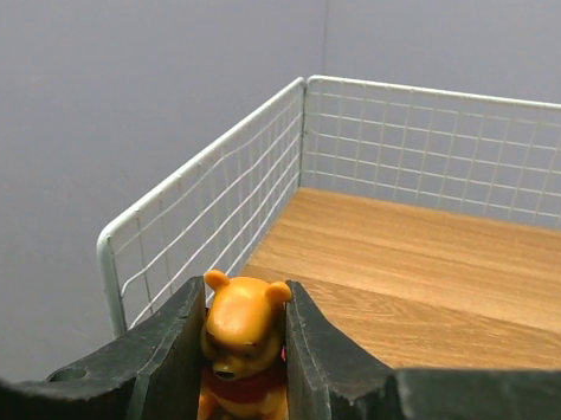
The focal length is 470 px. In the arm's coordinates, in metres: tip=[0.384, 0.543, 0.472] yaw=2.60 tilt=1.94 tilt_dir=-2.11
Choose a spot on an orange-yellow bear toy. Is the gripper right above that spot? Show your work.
Orange-yellow bear toy: at (243, 333)
Where the gripper would land: (245, 371)
Offset right in the picture ~ 0.002 m
Offset up in the picture ~ -0.032 m, after correcting for the viewing angle (in raw pixels, the point is above the landing spot)
Picture right, in the arm's axes = (cos(yaw), sin(yaw)) = (cos(2.60), sin(2.60)) = (-0.857, 0.516)
Picture up, in the arm's axes = (-sin(yaw), cos(yaw)) = (-0.516, -0.857)
Move = offset right * picture right + offset up * picture up = 0.002 * (-0.857, 0.516) + (-0.032) * (-0.516, -0.857) = (0.015, 0.028) m
New position = tip + move = (0.384, 0.543) + (0.015, 0.028) = (0.399, 0.571) m
Distance to move = sqrt(0.015**2 + 0.028**2) = 0.032 m
Lined up (within 0.02 m)? 0.032 >= 0.02, so no
